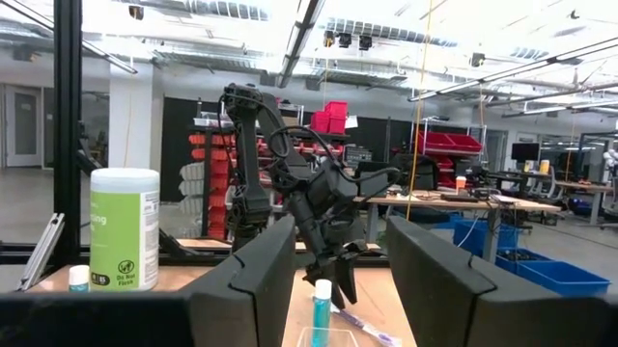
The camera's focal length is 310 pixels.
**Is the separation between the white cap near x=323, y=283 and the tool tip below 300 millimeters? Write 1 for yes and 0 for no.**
0

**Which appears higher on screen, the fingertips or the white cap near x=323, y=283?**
the fingertips

